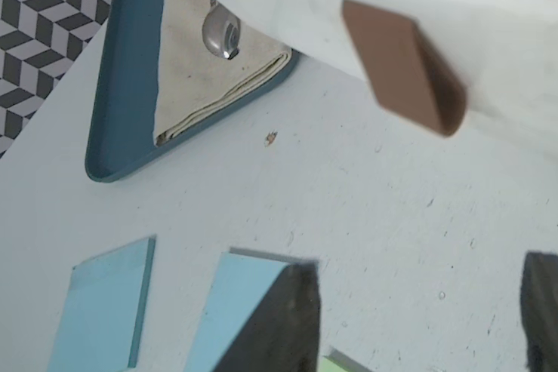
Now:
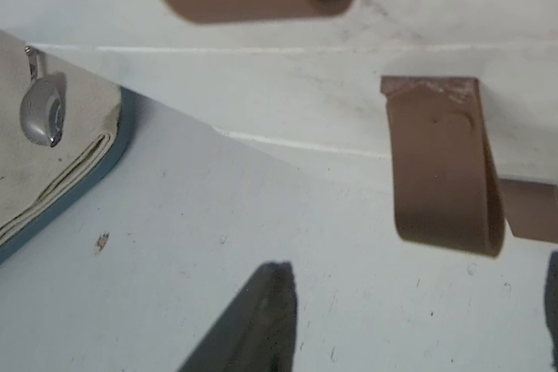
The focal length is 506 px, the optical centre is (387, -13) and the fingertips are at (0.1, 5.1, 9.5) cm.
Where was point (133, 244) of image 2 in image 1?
[298, 143]
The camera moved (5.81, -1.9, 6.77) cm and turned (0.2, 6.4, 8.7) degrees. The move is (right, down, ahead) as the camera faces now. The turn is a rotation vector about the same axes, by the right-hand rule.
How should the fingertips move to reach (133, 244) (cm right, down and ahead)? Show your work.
Match in image 1: (298, 143)
Lens distortion: small
Corrected for the turn = (298, 143) rotated by (-0.2, -6.4, -8.7) degrees = (264, 165)
Parallax in x = 264 - 133 = 131 px
Pixels from centre = 264 - 387 = -123 px
Depth = (focal length × move right - pixels from centre × move ahead) / parallax = (506 × 5.81 - (-123) × 6.77) / 131 = (2939.86 - (-832.71)) / 131 = 3772.57 / 131 = 28.8 cm
Right of the camera ≈ -14.7 cm
Down from the camera ≈ 13.8 cm
Offset = (right, down, depth) - fingertips = (-14.7, 13.8, 28.8) - (0.1, 5.1, 9.5) = (-14.8, 8.7, 19.3) cm
Would closing now pinch that exact spot? no
